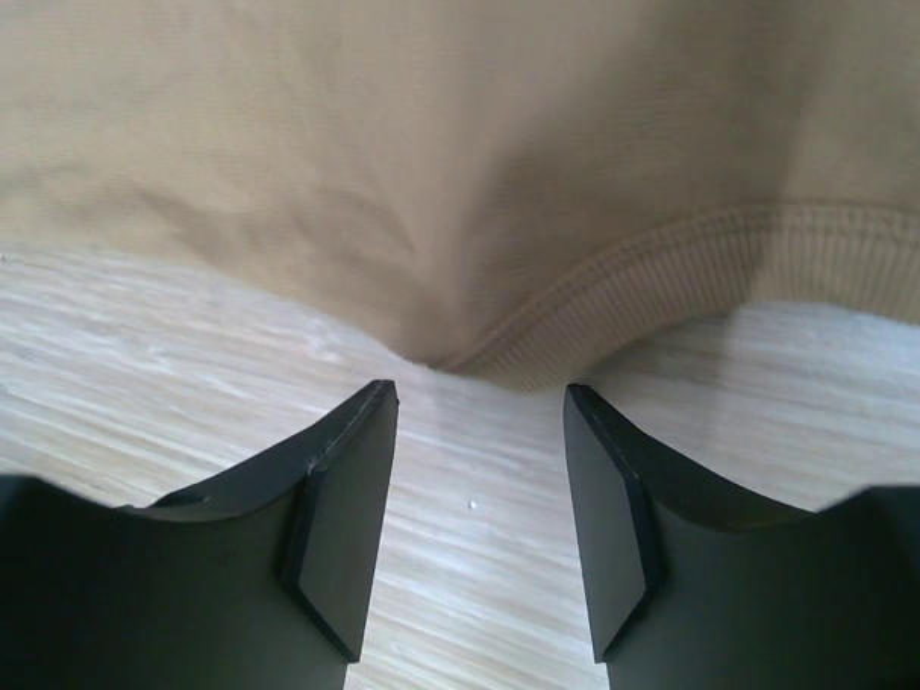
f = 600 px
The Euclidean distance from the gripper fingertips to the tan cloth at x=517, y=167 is 6 centimetres.
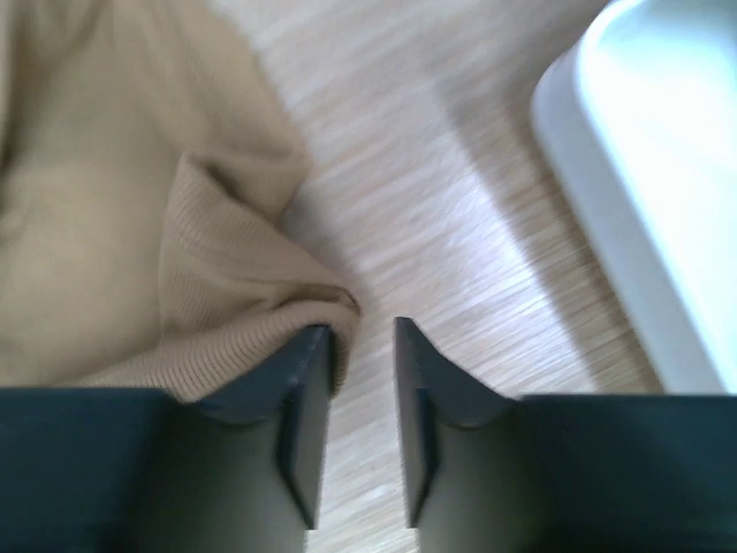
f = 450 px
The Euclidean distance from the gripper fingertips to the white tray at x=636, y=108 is 11 centimetres.
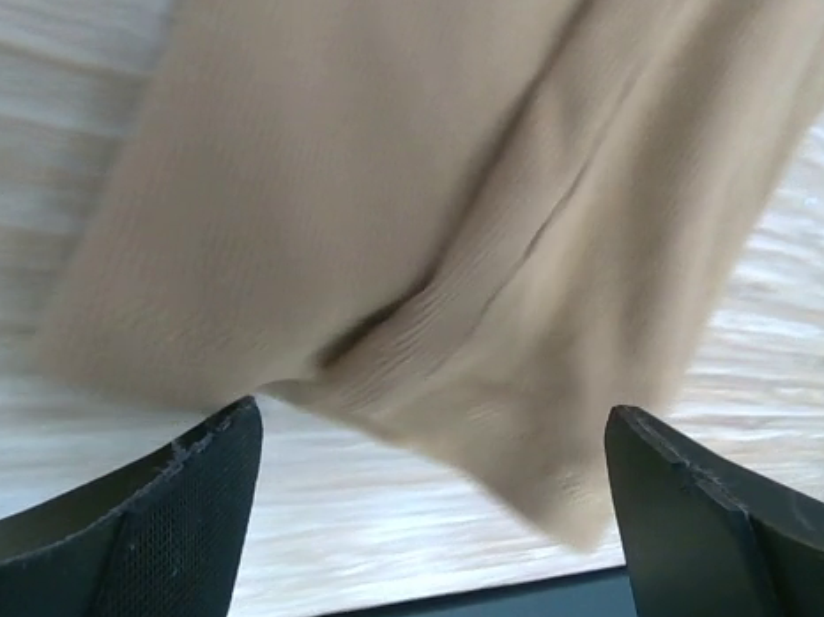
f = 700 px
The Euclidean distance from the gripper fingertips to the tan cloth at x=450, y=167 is 6 centimetres.
